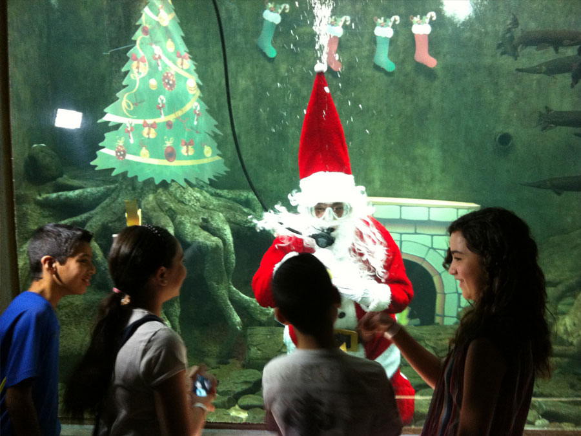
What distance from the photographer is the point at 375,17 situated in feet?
9.98

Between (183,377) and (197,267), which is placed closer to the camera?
(183,377)

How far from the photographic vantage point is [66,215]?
3064mm

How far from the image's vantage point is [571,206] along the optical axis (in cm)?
311

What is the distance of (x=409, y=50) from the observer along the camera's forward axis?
309 centimetres

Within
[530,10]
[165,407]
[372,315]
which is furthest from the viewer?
[530,10]

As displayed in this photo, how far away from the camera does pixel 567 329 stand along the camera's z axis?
10.4 feet

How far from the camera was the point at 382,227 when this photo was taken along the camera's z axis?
2.70 metres

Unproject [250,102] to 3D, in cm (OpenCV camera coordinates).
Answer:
(-23, -68, 312)

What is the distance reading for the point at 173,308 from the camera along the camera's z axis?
123 inches

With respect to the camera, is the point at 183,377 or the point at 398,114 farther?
the point at 398,114

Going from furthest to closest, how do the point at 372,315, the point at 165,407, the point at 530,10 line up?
1. the point at 530,10
2. the point at 372,315
3. the point at 165,407

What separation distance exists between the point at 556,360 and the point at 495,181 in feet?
3.71

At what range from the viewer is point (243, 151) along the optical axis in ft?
10.3

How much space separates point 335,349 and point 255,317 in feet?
6.50

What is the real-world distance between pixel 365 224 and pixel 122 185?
1.44 meters

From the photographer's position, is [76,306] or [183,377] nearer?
[183,377]

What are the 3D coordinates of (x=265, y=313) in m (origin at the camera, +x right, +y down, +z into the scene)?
(-0.14, 0.56, 3.08)

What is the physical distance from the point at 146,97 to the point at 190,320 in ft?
4.33

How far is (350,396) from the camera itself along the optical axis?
3.64ft

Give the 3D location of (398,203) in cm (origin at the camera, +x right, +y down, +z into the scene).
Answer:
(63, -9, 305)

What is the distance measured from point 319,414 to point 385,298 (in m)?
1.40

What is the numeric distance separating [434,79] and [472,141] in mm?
435
